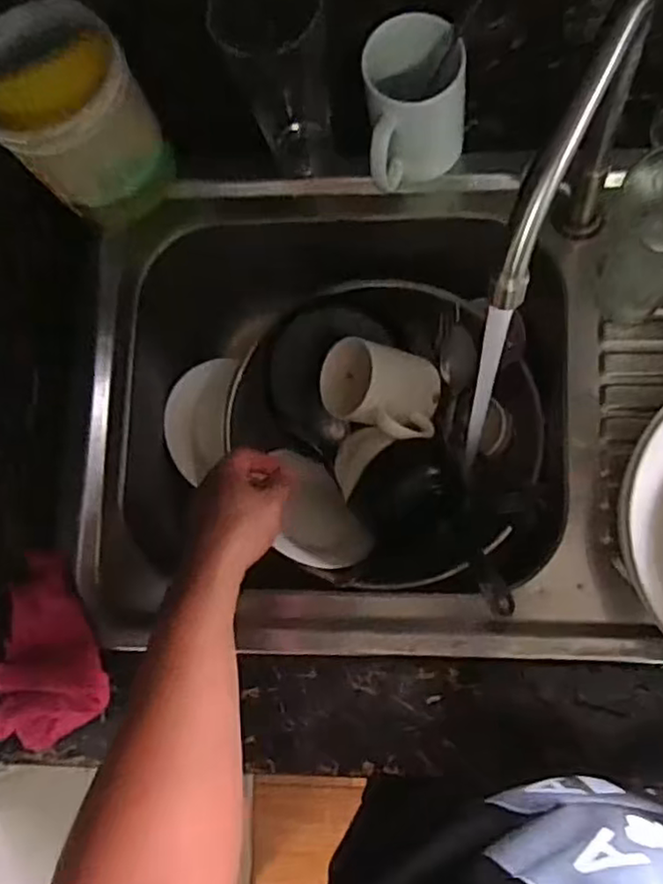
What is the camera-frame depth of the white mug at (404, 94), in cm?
53.8
